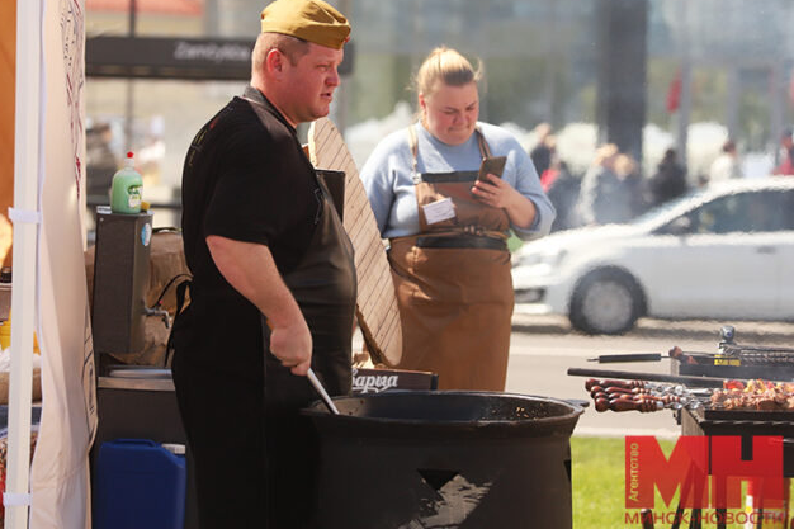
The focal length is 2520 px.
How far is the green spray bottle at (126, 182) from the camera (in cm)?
828.9
